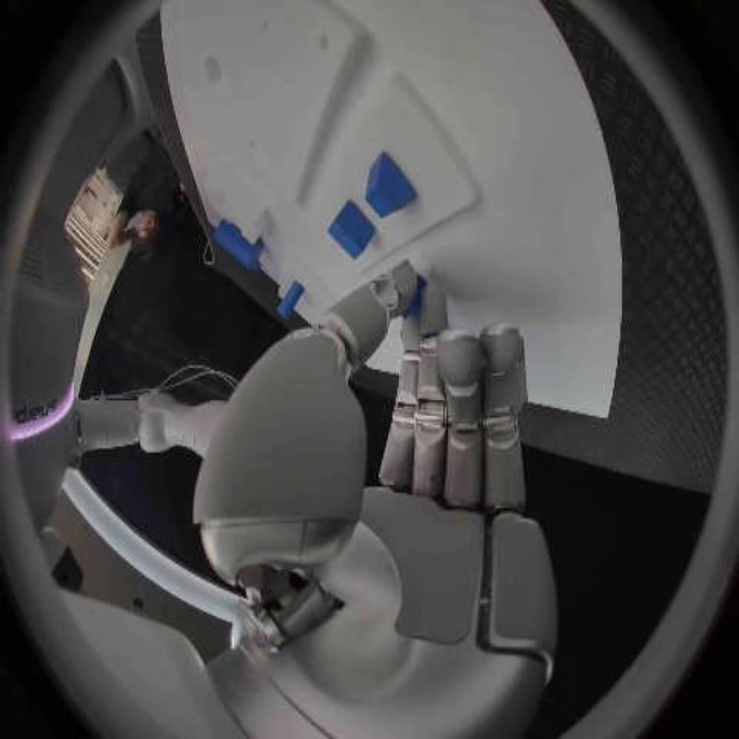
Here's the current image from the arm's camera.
Along the optical axis, point column 305, row 294 is offset behind point column 535, row 284 by 16.6 cm.
The distance from the camera to the board at column 508, row 202 is 6.3 cm.
Between point column 293, row 151 and point column 541, row 462, the one lying at greater depth is point column 541, row 462.
The direct distance between the board at column 508, row 202 and point column 522, row 297 works out to 4.7 cm.
Point column 305, row 203 sits 12.9 cm from the camera.
Comparing point column 522, row 297 with point column 293, row 277, the nearer to the camera is point column 522, row 297.
